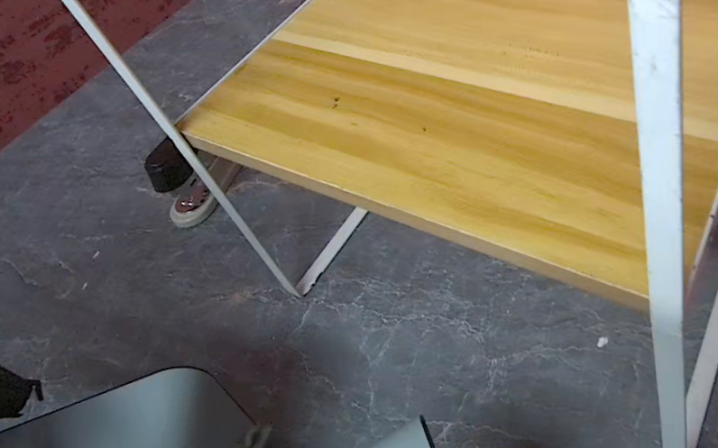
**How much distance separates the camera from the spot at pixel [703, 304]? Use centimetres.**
36 centimetres

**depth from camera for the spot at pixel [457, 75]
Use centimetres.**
32 centimetres

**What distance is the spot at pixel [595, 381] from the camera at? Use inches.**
14 inches

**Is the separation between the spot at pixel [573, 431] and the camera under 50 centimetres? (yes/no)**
yes

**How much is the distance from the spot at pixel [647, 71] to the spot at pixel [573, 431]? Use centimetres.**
27 centimetres

